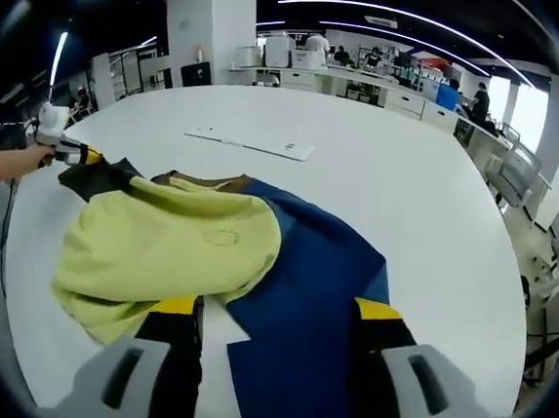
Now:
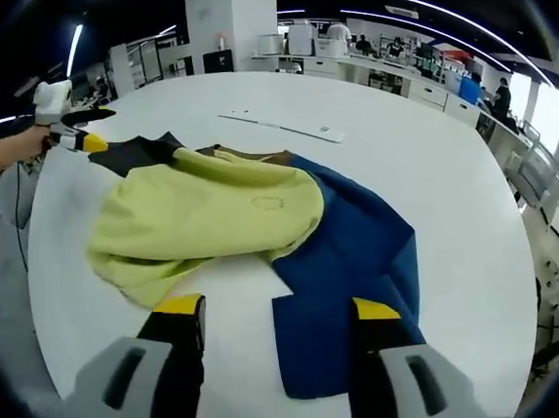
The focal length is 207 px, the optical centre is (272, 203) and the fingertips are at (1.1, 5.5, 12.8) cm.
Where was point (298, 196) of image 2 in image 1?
[253, 228]
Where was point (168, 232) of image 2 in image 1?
[124, 269]
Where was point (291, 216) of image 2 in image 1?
[245, 253]
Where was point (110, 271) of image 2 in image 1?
[73, 307]
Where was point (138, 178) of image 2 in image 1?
[97, 207]
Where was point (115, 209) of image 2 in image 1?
[75, 241]
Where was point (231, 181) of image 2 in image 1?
[186, 212]
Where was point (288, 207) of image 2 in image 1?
[242, 241]
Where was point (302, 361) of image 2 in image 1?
[263, 409]
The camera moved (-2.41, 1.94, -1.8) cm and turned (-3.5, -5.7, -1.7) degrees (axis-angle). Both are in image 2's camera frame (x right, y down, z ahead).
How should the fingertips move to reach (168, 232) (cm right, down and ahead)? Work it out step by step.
In image 1: (124, 269)
Lens distortion: too large to triangulate
Depth by eye ≈ 17.2 cm
Right of the camera ≈ -9.6 cm
Down from the camera ≈ 2.6 cm
Offset = (right, down, depth) − fingertips = (-9.6, 2.6, 17.2) − (1.1, 5.5, 12.8) = (-10.7, -2.9, 4.4) cm
Between the fingers? no
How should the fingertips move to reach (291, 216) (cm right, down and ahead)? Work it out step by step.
In image 1: (245, 253)
Lens distortion: small
With the camera's turn undone = (245, 253) rotated by (3.5, 5.7, 1.7) degrees = (265, 239)
Parallax in x = 265 − 291 = -26 px
Pixels from centre = 265 − 272 = -7 px
Depth = (focal length × move right − pixels from centre × move ahead) ÷ parallax = (207 × (-2.41) − (-7) × (-1.8)) ÷ (-26) = (-498.87 − 12.6) ÷ (-26) = -511.47 ÷ (-26) = 19.7 cm
Right of the camera = (x − centre x) × depth ÷ focal length = (291 − 272) × 19.7 ÷ 207 = 1.8 cm
Down from the camera = (y − centre y) × depth ÷ focal length = (216 − 203) × 19.7 ÷ 207 = 1.2 cm
Offset = (right, down, depth) − fingertips = (1.8, 1.2, 19.7) − (1.1, 5.5, 12.8) = (0.7, -4.3, 6.9) cm
Between the fingers? no
